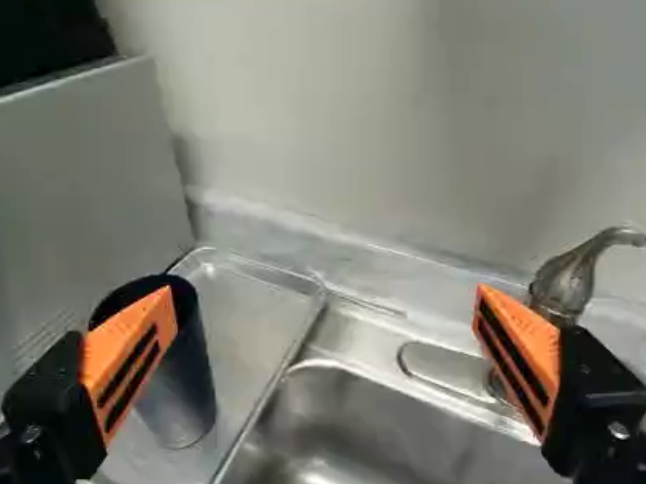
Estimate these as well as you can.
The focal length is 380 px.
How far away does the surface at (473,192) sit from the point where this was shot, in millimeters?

Around 450 mm.

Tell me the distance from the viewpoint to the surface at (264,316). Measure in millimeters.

I'd say 546 mm.

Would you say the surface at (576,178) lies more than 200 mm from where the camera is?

Yes.

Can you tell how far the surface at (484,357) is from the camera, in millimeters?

Looks like 494 mm.

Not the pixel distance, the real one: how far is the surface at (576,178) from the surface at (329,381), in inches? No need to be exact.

Looks like 15 in.

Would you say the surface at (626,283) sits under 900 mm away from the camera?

Yes.

